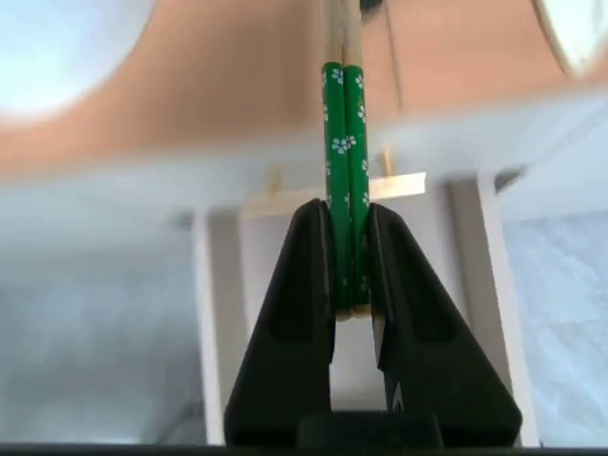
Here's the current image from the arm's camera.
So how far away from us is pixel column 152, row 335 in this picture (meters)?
Approx. 1.015 meters
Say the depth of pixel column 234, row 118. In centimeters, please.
Approx. 25.7 centimeters
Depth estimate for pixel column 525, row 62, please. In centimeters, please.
Approx. 24.1 centimeters
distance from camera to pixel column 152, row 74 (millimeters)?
Approx. 269 millimeters
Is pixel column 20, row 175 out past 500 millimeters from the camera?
Nope
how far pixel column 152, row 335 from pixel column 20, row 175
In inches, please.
Approx. 32.4 inches
